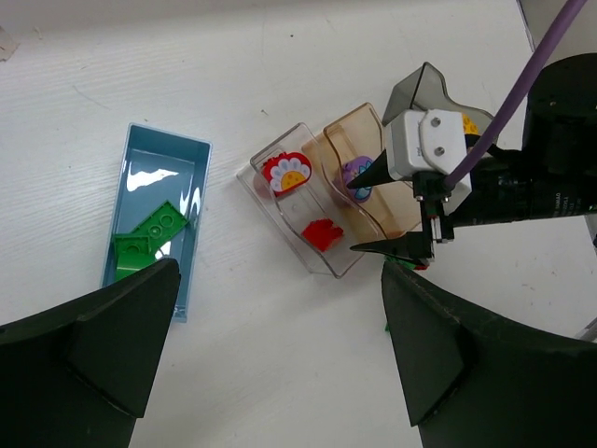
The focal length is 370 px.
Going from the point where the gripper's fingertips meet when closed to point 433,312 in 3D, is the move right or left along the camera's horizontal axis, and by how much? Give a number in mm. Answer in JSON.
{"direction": "right", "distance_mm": 42}

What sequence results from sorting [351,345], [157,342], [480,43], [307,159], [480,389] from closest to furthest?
[480,389] → [157,342] → [307,159] → [351,345] → [480,43]

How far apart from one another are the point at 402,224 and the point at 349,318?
0.15 meters

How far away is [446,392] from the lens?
0.284ft

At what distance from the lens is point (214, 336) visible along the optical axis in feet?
1.32

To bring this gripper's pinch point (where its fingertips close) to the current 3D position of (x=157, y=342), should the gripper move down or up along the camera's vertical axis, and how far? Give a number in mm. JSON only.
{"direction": "down", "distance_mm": 24}

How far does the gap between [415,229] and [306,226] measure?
0.577 ft

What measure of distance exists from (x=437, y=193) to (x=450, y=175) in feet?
0.08

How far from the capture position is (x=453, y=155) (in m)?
0.23

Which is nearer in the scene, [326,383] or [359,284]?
[326,383]

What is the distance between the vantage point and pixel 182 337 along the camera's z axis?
389 mm

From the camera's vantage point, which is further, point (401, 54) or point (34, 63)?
point (401, 54)

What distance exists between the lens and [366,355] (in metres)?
0.48

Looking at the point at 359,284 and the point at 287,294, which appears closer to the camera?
the point at 287,294

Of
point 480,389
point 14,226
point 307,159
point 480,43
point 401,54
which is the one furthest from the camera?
point 480,43

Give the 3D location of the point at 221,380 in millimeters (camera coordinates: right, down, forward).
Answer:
(-77, 168, 402)

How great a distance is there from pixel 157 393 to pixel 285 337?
0.15 meters

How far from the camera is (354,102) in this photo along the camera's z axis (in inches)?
20.04

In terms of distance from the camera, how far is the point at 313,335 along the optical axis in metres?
0.45

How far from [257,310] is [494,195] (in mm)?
272

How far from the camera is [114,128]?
37.9 cm

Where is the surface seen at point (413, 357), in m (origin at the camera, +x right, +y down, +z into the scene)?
(0.037, 0.039, 0.110)

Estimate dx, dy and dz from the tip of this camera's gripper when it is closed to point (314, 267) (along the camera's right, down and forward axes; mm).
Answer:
(35, 33, 312)

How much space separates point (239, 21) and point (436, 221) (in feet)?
1.14

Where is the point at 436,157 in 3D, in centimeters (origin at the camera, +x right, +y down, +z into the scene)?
(9.1, -4.4, 22.9)

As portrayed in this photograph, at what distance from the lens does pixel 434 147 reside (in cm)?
22.9

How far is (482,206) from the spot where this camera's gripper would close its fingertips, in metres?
0.21
